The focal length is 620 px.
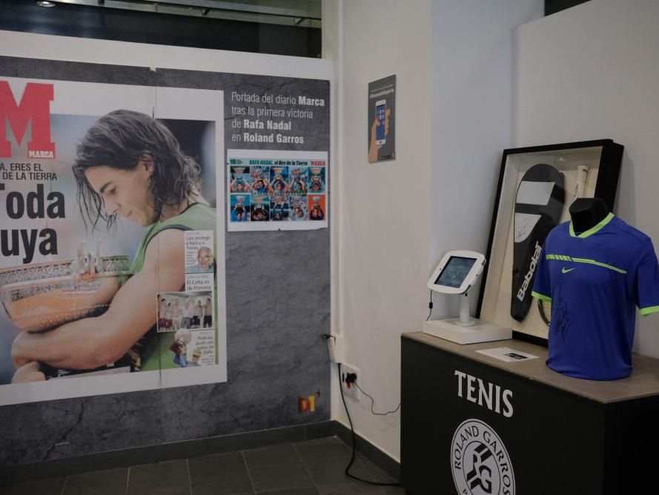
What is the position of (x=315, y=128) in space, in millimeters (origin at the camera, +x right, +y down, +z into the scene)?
(-83, -703, 3624)

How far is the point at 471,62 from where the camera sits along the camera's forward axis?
2.87m

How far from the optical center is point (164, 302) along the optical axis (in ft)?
11.0

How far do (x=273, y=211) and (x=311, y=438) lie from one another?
1377mm

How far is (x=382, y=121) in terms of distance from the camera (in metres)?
3.18

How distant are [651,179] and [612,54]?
54cm

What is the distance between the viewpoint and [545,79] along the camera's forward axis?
2.77 metres

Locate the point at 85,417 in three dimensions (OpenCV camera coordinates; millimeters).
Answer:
(-1287, 896, 3235)

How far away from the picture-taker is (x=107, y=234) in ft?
10.6

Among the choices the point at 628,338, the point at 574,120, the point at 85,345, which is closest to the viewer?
the point at 628,338

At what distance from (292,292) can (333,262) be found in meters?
0.31

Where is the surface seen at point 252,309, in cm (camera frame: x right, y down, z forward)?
(-44, 36, 354)

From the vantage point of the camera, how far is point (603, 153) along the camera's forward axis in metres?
2.36

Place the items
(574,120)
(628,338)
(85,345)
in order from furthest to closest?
(85,345), (574,120), (628,338)

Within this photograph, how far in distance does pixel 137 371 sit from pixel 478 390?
188 centimetres

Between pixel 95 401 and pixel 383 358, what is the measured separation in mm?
1543

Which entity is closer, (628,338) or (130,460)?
(628,338)

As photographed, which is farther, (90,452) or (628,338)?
(90,452)

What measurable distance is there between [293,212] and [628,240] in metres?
1.97

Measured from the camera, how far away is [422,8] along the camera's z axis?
9.29ft

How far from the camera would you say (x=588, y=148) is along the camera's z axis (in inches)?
98.2

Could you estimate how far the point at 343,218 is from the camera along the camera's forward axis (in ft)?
12.0
